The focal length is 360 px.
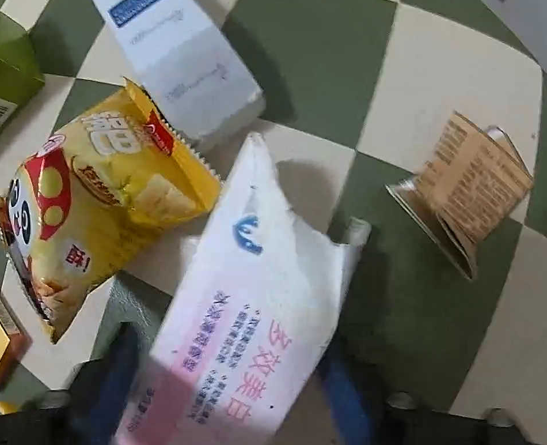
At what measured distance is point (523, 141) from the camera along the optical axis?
0.124m

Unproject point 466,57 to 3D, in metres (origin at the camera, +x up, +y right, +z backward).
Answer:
(0.075, 0.090, -0.132)

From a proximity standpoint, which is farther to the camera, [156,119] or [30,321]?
[30,321]

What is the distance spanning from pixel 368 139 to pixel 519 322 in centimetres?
9.8

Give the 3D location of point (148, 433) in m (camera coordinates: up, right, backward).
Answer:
(-0.067, -0.038, -0.093)

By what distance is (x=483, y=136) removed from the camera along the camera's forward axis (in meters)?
0.114

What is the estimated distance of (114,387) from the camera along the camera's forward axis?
0.263 feet

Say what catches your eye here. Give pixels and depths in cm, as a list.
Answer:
- brown folded paper packet [465, 187]: 11.7 cm
- yellow panda snack bag [109, 198]: 11.1 cm

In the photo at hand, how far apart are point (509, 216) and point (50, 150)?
17.3 centimetres

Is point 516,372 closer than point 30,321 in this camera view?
Yes

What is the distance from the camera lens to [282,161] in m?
0.140

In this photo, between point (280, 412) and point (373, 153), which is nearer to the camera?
point (280, 412)

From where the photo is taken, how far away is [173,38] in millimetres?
116

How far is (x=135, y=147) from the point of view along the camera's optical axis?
0.116 meters

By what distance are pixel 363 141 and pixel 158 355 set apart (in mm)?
107

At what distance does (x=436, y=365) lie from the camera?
0.121 metres

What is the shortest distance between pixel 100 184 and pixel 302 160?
76 millimetres

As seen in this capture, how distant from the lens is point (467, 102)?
130 mm
